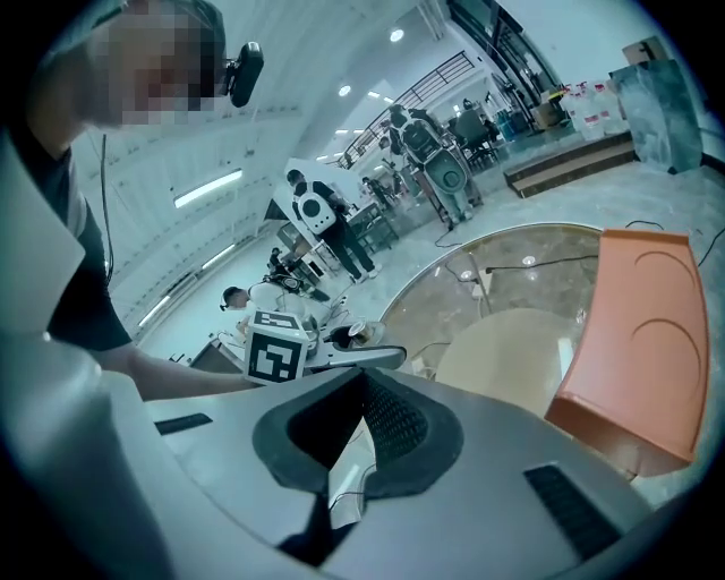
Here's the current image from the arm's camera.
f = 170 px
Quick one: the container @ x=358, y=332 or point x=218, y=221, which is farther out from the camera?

point x=218, y=221

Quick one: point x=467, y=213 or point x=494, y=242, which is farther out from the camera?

point x=467, y=213

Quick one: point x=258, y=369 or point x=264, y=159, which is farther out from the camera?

point x=264, y=159

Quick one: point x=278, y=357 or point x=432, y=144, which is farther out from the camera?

point x=432, y=144

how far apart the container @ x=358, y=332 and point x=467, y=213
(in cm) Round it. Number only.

203

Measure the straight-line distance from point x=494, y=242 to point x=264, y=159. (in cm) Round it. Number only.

407

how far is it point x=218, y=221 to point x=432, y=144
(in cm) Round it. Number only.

455

